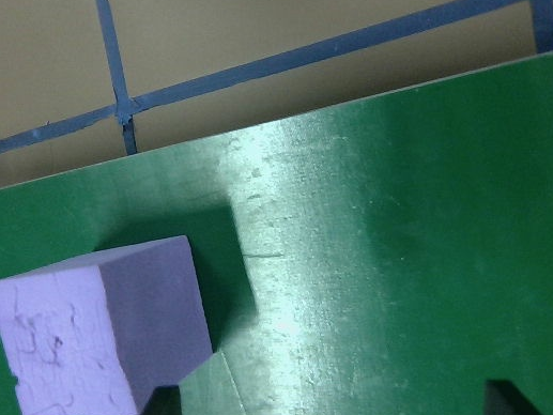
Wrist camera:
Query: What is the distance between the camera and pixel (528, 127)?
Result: 17.7 centimeters
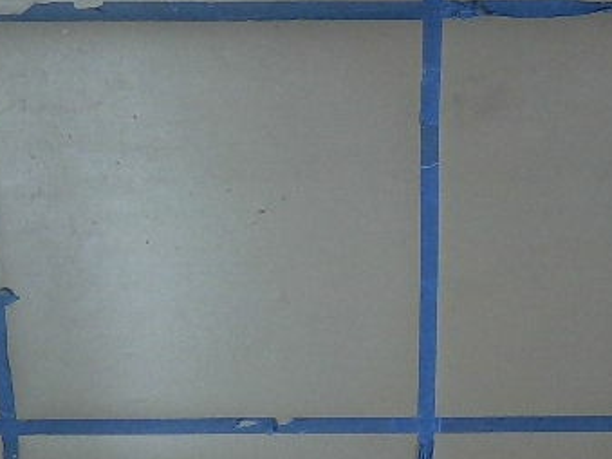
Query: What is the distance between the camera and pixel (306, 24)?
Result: 44.3 centimeters
